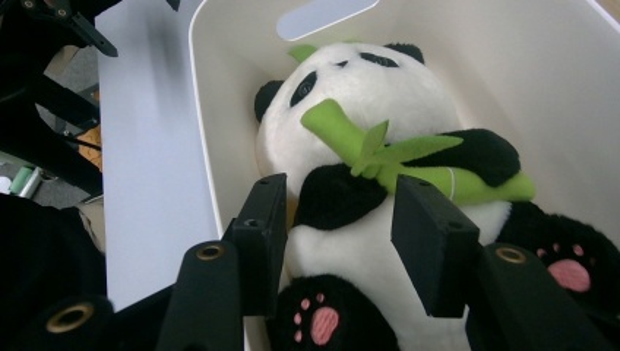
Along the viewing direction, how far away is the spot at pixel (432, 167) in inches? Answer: 6.3 in.
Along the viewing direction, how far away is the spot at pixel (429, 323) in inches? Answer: 5.6 in.
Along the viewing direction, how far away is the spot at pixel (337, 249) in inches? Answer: 6.3 in.
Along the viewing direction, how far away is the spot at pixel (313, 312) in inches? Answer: 5.1 in.
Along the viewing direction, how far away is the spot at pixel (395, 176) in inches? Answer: 6.0 in.
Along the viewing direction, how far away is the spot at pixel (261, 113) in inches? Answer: 9.7 in.
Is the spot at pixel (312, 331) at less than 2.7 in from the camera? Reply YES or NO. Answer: NO.
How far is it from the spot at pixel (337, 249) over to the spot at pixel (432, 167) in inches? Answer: 2.5 in.
